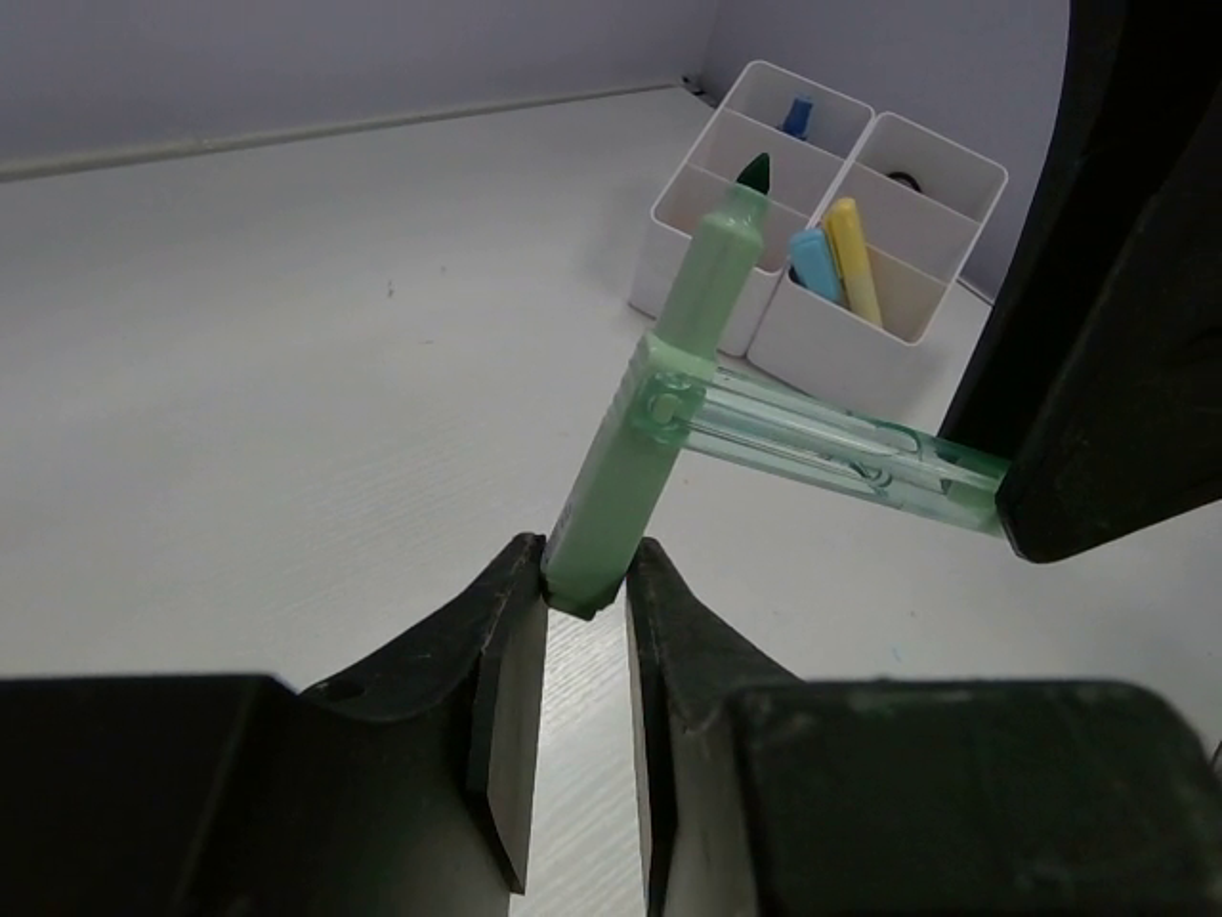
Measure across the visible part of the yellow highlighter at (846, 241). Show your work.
True span: about 7.2 cm
Edge pixels: (837, 201), (863, 317)
Apparent span = sqrt((863 - 837)^2 + (317 - 201)^2) = 119 px
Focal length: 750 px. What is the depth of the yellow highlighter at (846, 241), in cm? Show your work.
Depth = focal length * true span / apparent span = 750 * 7.2 / 119 = 45.4 cm
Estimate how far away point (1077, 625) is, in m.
0.42
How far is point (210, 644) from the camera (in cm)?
30.8
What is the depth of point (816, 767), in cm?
3.2
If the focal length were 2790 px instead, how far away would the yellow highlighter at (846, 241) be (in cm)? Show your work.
Depth = focal length * true span / apparent span = 2790 * 7.2 / 119 = 168.8 cm
